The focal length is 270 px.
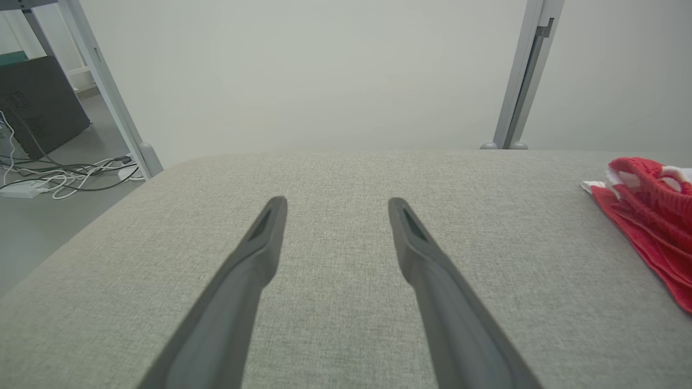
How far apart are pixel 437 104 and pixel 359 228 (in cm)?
47.7

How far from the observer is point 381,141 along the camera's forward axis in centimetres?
67.8

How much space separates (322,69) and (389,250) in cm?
50.9

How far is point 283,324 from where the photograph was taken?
6.60 inches

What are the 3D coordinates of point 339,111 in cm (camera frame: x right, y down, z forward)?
(-1.6, -18.2, 65.0)

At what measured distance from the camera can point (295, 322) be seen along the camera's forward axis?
0.551 feet

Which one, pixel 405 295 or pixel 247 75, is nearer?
pixel 405 295

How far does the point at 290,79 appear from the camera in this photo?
2.042 feet

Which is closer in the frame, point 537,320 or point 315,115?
point 537,320

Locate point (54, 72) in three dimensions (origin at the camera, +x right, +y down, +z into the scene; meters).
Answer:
(-1.515, -0.588, 1.290)

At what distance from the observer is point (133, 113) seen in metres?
0.741

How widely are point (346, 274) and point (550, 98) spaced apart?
24.96 inches

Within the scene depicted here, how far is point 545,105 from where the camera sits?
0.577 meters

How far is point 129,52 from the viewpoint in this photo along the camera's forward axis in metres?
0.637

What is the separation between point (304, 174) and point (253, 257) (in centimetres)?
25.7

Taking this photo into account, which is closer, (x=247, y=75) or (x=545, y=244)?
(x=545, y=244)

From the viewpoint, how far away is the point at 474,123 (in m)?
0.617

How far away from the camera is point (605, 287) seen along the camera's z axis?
167 mm

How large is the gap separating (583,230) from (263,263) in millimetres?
254

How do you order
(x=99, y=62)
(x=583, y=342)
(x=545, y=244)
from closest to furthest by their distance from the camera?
(x=583, y=342) → (x=545, y=244) → (x=99, y=62)

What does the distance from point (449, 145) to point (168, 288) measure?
62.8 cm

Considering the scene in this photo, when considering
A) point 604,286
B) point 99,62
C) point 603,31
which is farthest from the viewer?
point 99,62

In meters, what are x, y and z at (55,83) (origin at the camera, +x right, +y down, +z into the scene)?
(-1.508, -0.531, 1.293)
